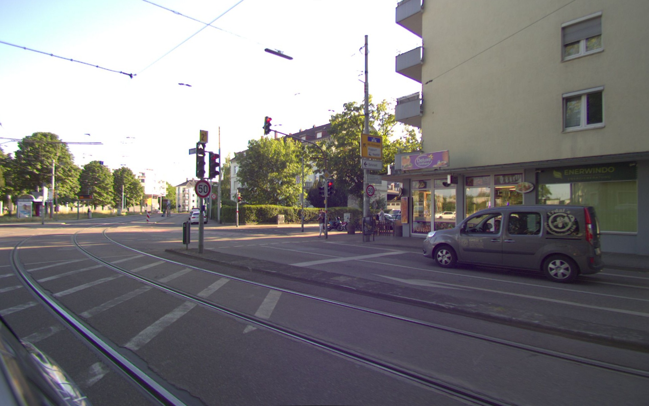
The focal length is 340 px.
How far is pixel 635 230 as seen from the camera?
38.4 ft

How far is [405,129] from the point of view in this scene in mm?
37353

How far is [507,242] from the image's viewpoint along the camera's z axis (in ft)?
27.4

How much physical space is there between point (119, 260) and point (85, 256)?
149 centimetres

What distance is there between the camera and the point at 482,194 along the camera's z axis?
2180 cm

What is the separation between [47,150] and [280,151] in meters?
39.1

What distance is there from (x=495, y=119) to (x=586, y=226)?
9.01 meters

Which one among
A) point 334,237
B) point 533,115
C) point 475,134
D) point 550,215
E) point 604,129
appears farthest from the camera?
point 334,237

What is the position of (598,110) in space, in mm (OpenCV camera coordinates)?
(12360, -3952, 14966)

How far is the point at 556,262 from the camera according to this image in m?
7.64

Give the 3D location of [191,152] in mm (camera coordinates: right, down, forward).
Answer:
(-4344, -1637, 11456)

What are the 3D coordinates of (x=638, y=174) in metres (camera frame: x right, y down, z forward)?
(11.01, -0.91, 11.64)

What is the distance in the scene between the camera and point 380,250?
44.5ft

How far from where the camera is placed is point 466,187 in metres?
16.2

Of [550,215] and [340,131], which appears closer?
[550,215]

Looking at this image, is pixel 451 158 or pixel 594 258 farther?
pixel 451 158

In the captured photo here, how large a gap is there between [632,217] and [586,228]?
285 inches

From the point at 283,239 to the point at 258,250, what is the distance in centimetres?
595

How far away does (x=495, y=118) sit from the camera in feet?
49.6

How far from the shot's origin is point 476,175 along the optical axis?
15.8 metres

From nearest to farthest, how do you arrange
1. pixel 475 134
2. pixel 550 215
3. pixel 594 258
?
pixel 594 258 → pixel 550 215 → pixel 475 134

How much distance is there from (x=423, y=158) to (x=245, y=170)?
26.3 metres

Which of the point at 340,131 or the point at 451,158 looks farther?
the point at 340,131
